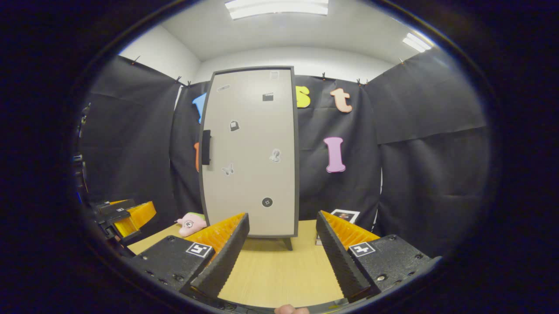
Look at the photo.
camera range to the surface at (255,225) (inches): 19.7
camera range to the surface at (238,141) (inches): 19.7
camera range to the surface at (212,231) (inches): 3.7
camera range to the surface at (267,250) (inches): 22.0
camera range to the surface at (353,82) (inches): 40.6
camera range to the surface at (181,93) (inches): 40.4
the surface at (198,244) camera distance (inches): 2.5
